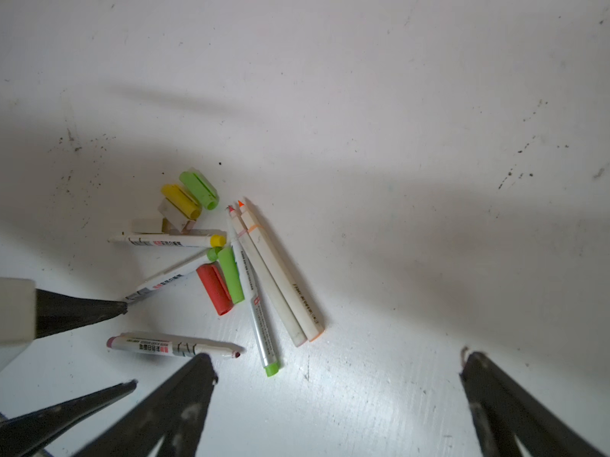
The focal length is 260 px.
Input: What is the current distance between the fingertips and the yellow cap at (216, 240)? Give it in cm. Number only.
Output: 16.3
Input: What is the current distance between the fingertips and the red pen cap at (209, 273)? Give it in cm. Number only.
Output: 16.0
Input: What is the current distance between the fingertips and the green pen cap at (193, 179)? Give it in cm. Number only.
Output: 20.7
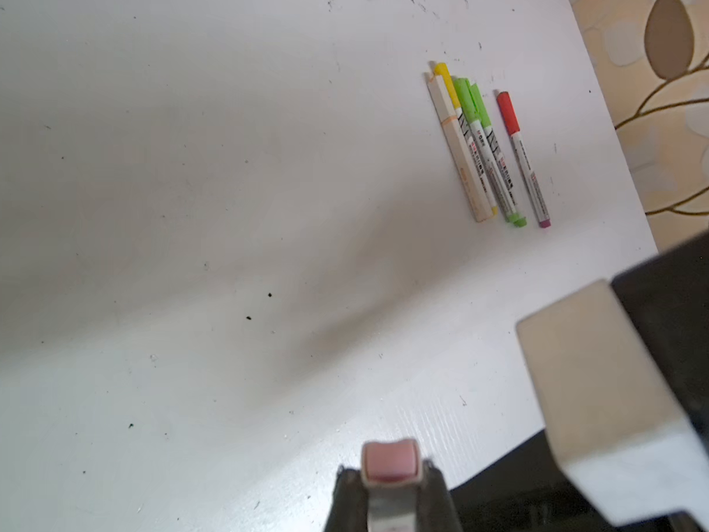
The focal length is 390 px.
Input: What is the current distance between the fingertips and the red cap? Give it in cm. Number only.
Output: 40.6
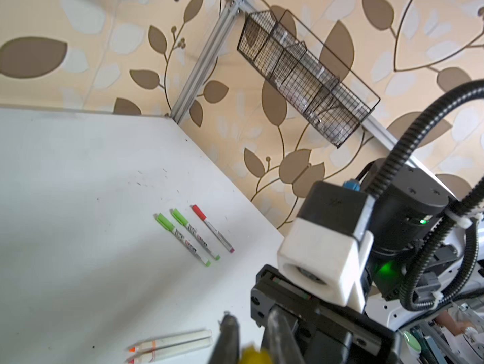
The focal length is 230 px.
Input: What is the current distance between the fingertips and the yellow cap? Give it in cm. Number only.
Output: 2.4
